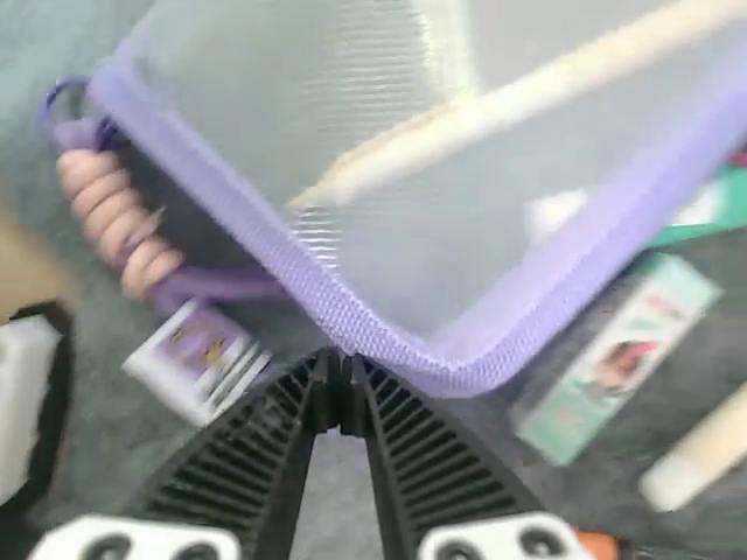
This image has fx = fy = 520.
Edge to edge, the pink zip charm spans 20 mm.
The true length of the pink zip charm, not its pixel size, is 48 mm.
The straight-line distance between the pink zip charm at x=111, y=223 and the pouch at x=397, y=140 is 88 mm.
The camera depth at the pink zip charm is 157 mm.
